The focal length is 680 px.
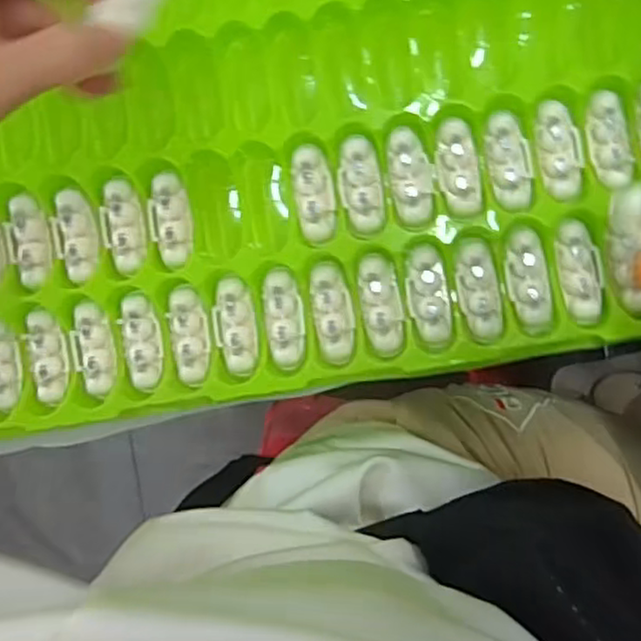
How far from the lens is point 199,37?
0.433 m

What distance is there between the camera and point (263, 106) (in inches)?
17.41

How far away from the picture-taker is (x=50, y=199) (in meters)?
0.447

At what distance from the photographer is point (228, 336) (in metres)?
0.435

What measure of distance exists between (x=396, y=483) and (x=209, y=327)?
0.158 metres

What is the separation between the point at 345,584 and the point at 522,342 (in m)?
0.211

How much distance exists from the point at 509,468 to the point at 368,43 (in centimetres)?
28.2

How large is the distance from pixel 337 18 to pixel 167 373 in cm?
24.8

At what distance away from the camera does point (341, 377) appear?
1.367 feet

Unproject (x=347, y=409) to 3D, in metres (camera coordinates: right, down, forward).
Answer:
(0.020, 0.064, 0.495)

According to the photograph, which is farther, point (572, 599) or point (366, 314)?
point (366, 314)

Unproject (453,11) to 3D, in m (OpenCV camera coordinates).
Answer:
(0.084, -0.195, 0.414)

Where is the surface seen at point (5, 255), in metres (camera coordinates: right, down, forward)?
(-0.204, -0.043, 0.457)

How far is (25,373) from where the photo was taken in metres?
0.453

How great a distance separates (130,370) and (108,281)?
0.058 m

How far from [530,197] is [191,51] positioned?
23.6cm

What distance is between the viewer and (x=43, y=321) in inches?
17.88

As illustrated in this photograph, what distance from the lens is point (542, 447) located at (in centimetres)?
43.6

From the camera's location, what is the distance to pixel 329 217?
0.433 meters
